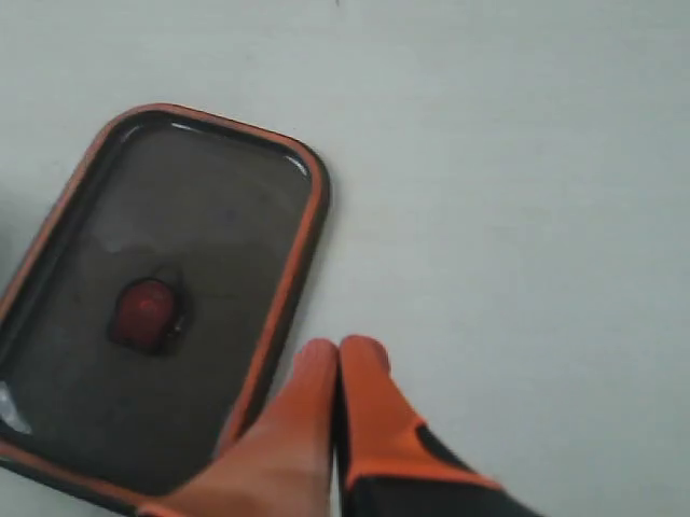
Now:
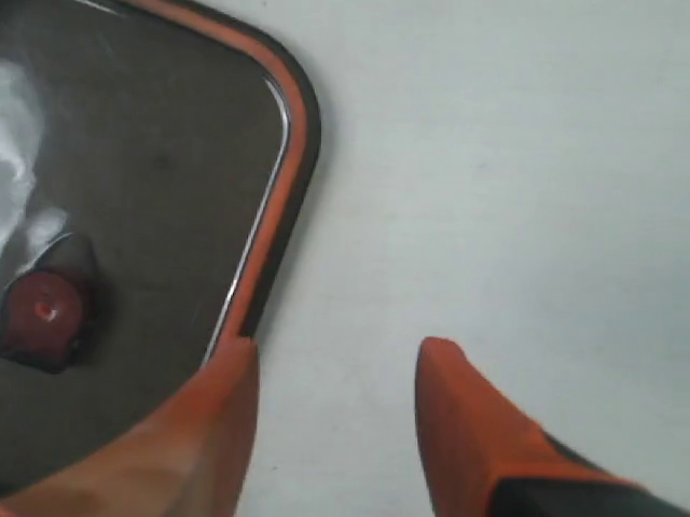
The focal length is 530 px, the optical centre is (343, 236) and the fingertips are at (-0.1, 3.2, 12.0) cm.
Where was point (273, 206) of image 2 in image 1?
[302, 228]
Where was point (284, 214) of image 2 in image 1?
[308, 237]
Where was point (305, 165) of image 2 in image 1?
[321, 204]
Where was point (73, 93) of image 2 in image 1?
[175, 178]
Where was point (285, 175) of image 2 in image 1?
[308, 209]
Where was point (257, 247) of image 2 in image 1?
[291, 258]
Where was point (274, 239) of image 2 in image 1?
[302, 253]
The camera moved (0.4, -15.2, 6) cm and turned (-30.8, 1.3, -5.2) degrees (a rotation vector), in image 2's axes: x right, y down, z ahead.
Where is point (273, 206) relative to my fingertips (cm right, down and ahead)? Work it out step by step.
In image 1: (302, 228)
Lens distortion: small
Corrected for the turn = (302, 228) rotated by (30.8, -1.3, 5.2) degrees = (297, -96)
Parallax in y = -96 - 206 = -302 px
Pixels from centre = -96 - 236 = -332 px
Depth = (focal length * move down - pixels from centre * move ahead) / parallax = (530 * (-15.2) - (-332) * 6) / (-302) = (-8056 - (-1992)) / (-302) = -6064 / (-302) = 20.1 cm
Right of the camera = (x - centre x) * depth / focal length = (273 - 343) * 20.1 / 530 = -2.7 cm
Down from the camera = (y - centre y) * depth / focal length = (206 - 236) * 20.1 / 530 = -1.1 cm
From the fingertips = (right, down, depth) - fingertips = (-2.7, -1.1, 20.1) - (-0.1, 3.2, 12.0) = (-2.6, -4.3, 8.1) cm
If I closed now, would that point be between the fingertips? no
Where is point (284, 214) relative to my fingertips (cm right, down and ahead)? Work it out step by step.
In image 1: (308, 237)
Lens distortion: small
Corrected for the turn = (308, 237) rotated by (30.8, -1.3, 5.2) degrees = (304, -83)
Parallax in y = -83 - 214 = -297 px
Pixels from centre = -83 - 236 = -319 px
Depth = (focal length * move down - pixels from centre * move ahead) / parallax = (530 * (-15.2) - (-319) * 6) / (-297) = (-8056 - (-1914)) / (-297) = -6142 / (-297) = 20.7 cm
Right of the camera = (x - centre x) * depth / focal length = (284 - 343) * 20.7 / 530 = -2.3 cm
Down from the camera = (y - centre y) * depth / focal length = (214 - 236) * 20.7 / 530 = -0.9 cm
From the fingertips = (right, down, depth) - fingertips = (-2.3, -0.9, 20.7) - (-0.1, 3.2, 12.0) = (-2.2, -4.1, 8.7) cm
If I closed now, would that point be between the fingertips? no
